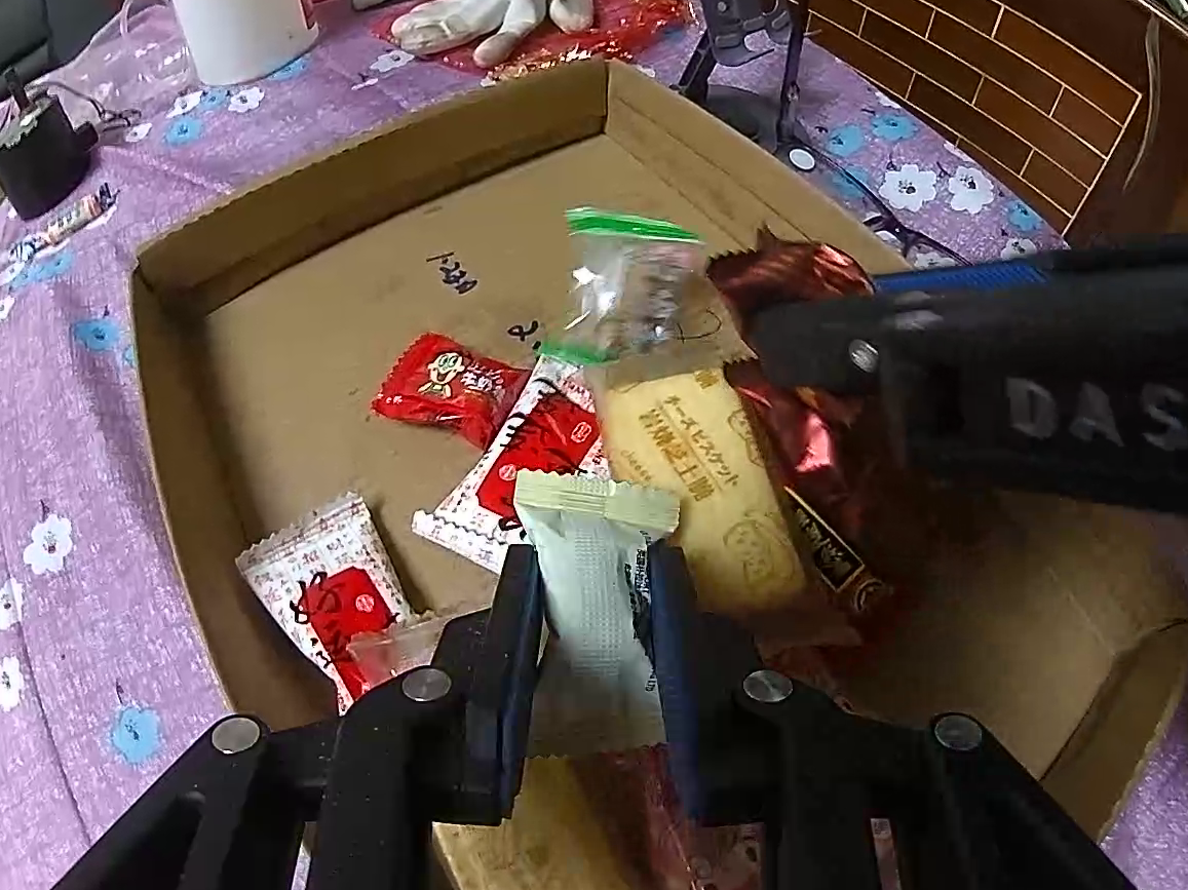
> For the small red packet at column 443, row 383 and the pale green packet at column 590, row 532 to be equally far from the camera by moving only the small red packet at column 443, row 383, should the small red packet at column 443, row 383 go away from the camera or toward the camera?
toward the camera
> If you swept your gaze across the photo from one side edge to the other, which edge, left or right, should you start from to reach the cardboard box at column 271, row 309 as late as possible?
right
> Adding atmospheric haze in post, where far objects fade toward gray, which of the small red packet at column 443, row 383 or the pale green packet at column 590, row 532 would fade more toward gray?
the small red packet
